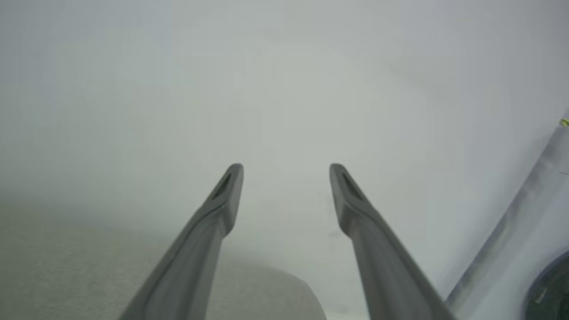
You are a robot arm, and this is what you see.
### How far back from the lens is the pale wall at (x=285, y=66)?
A. 47.3 cm
B. 27.1 cm
A. 47.3 cm

### How far back from the lens is the point at (x=421, y=224)?
A. 113.8 cm
B. 35.2 cm
C. 63.3 cm
C. 63.3 cm

### How far back from the lens is the point at (x=258, y=30)?
A. 44.8 cm
B. 25.6 cm
A. 44.8 cm

### How far back from the lens is the point at (x=72, y=66)?
A. 9.0 cm
B. 4.2 cm
C. 42.4 cm
D. 19.6 cm
C. 42.4 cm

